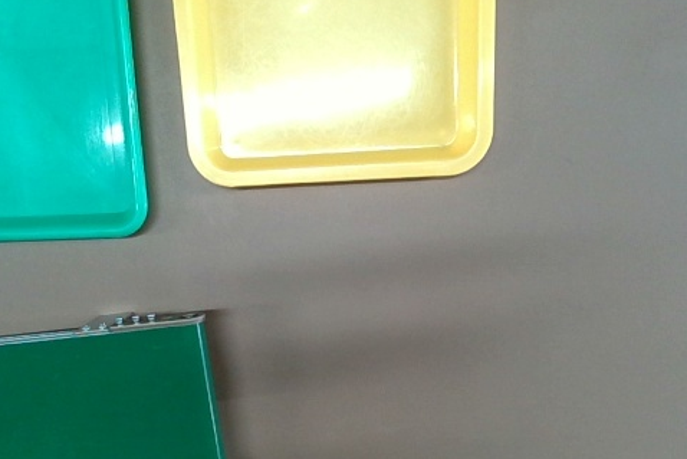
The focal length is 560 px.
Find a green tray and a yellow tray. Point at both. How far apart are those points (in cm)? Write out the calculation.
Green tray: at (6, 226), depth ≈ 51.9 cm
Yellow tray: at (337, 174), depth ≈ 49.5 cm
Gap across the image ≈ 31.2 cm
Depth gap = 51.9 - 49.5 = 2.4 cm
Distance = √(gap across the image² + depth gap²) = √(31.2² + 2.4²) = 31.3 cm
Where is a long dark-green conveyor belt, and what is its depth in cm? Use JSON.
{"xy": [20, 412], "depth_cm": 50.3}
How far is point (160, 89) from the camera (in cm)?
50.3
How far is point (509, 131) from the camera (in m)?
0.503
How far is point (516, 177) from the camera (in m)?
0.512
